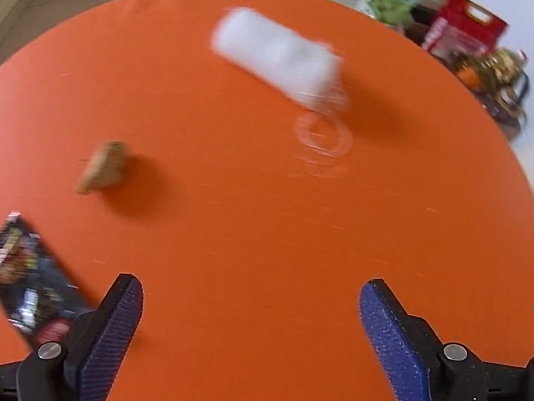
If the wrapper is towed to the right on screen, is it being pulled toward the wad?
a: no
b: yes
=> b
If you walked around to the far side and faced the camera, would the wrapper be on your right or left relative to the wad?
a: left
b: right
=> b
